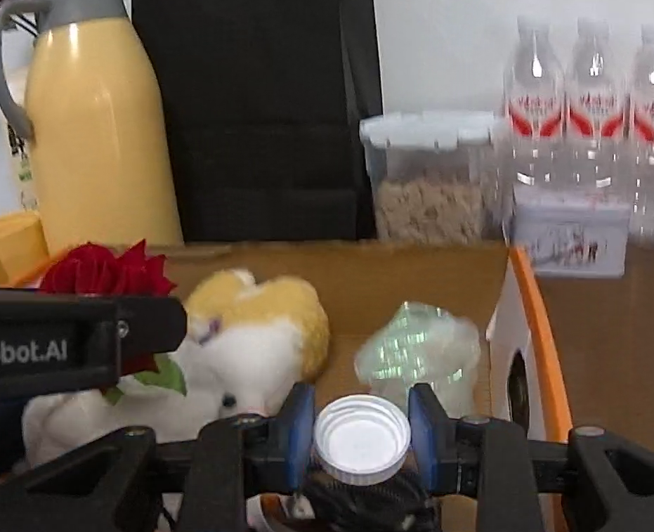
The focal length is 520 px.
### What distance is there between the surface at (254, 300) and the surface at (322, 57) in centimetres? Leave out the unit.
25.5

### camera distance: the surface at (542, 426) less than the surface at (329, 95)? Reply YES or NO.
YES

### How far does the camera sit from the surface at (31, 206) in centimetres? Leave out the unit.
54.5

